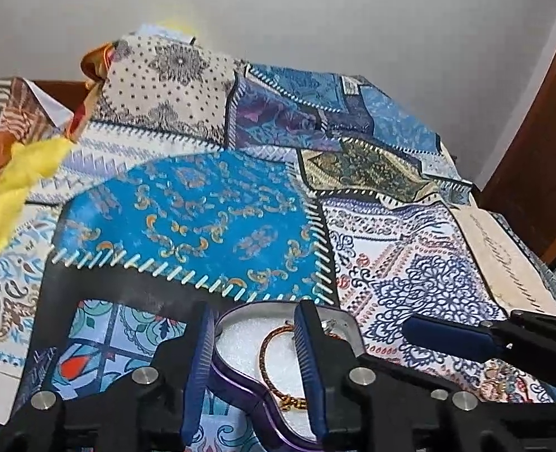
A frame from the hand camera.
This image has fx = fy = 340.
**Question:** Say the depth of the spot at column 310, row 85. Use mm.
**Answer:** 808 millimeters from the camera.

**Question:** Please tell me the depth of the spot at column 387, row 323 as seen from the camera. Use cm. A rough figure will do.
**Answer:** Maybe 26 centimeters.

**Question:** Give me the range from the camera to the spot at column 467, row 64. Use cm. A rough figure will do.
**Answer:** 153 centimeters.

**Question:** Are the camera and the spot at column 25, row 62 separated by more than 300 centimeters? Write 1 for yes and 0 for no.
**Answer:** 0

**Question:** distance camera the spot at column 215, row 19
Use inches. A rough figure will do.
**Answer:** Looks like 47 inches.

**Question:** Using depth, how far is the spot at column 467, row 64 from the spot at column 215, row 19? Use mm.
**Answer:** Around 1347 millimeters, point to point.

